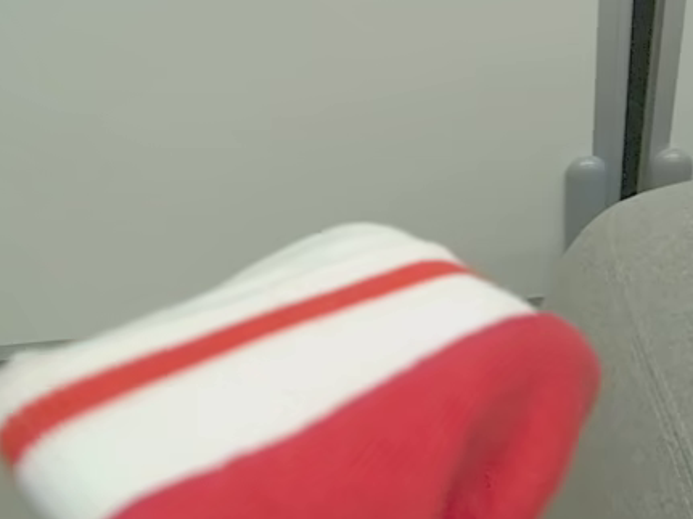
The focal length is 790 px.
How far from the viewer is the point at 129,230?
79.7 cm

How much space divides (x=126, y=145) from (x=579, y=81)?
16.80 inches

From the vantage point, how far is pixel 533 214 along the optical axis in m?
0.783

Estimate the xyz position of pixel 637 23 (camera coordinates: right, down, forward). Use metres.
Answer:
(0.260, -0.213, 0.692)

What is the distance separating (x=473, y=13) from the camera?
67.4 centimetres

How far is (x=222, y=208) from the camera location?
2.569ft

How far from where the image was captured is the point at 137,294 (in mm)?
839

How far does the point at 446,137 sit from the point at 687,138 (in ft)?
0.763

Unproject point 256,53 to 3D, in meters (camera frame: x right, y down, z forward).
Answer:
(-0.081, -0.183, 0.696)

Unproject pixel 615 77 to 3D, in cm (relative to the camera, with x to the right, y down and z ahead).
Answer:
(24.4, -16.6, 70.6)

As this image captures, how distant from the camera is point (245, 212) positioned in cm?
78.5

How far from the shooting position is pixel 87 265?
0.821 meters

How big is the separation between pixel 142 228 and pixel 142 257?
34 millimetres

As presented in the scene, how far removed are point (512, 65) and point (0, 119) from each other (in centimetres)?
47.5

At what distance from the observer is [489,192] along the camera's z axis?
0.770 metres

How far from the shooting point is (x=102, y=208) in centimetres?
78.5

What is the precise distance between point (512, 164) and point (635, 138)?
12.5cm
